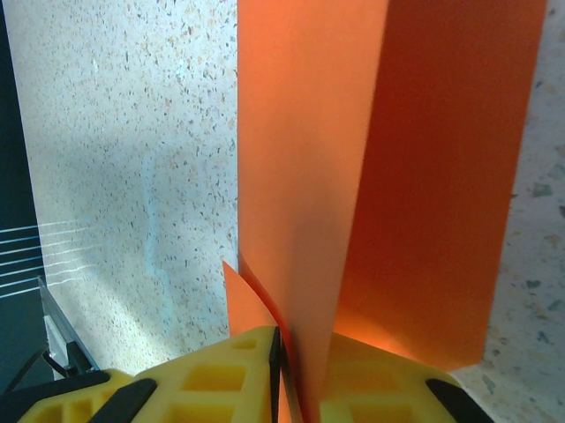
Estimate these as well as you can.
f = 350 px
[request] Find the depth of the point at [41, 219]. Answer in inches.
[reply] 19.1 in
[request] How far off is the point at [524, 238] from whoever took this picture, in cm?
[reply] 7.2 cm
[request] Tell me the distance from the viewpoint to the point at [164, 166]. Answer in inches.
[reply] 7.3 in
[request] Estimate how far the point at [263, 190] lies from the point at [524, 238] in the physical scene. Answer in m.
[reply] 0.074 m
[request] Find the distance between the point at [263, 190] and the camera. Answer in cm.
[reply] 11.6 cm
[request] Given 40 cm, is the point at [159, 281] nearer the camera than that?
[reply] Yes
